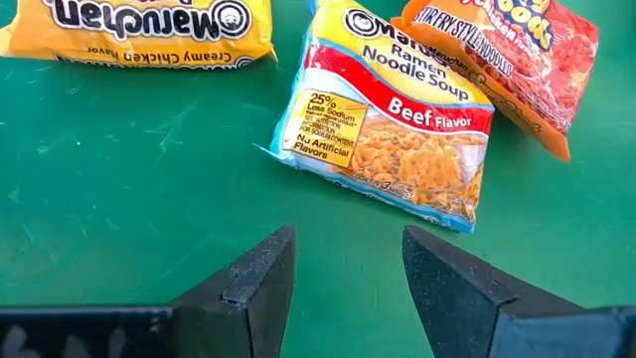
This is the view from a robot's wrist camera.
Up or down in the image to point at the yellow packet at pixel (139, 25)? up
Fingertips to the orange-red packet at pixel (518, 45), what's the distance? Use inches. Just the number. 7.3
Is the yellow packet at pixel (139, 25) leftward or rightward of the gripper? left
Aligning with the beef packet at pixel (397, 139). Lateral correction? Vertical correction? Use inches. right 1.2, up 0.7
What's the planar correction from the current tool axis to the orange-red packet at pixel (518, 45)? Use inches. right 4.6, up 2.7
